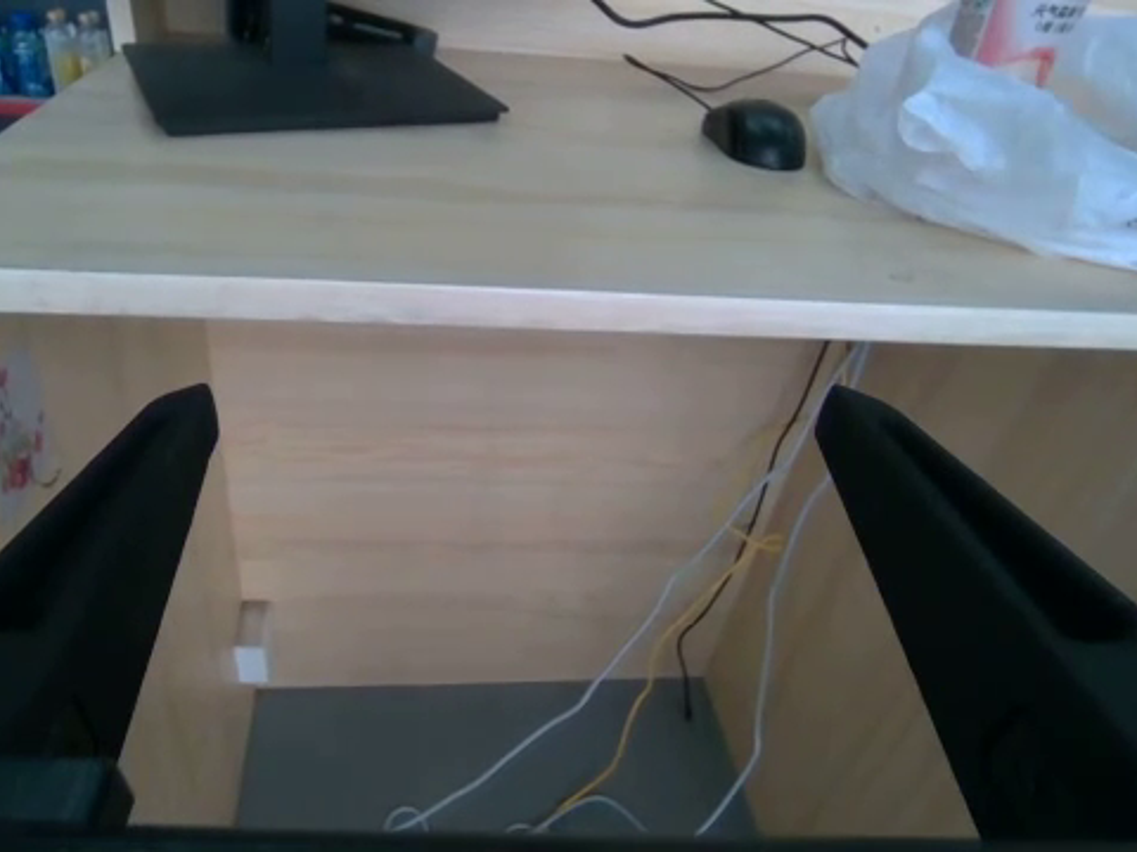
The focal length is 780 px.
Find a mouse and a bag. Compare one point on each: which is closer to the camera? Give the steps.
Mouse: pixel (759, 136), depth ≈ 49.1 cm
Bag: pixel (1038, 143), depth ≈ 35.8 cm
Depths: 35.8 < 49.1
Closer: bag
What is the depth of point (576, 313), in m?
0.34
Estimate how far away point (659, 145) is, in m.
0.51
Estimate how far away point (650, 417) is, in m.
0.95
